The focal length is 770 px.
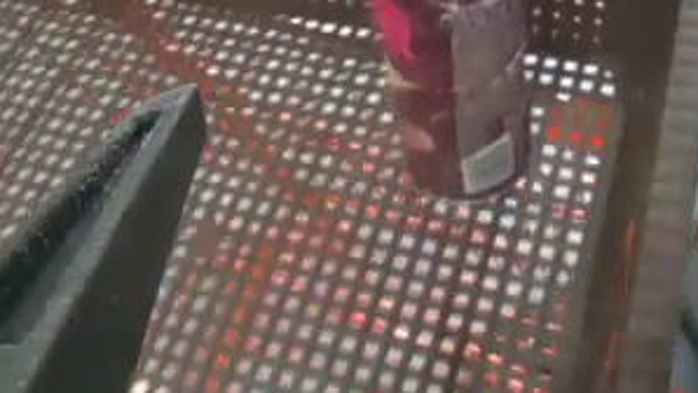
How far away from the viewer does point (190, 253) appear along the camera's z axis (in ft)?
1.312

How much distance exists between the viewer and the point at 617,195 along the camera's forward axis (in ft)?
1.195

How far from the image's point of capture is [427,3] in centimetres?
24.6

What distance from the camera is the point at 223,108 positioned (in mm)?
439

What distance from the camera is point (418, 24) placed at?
257 mm
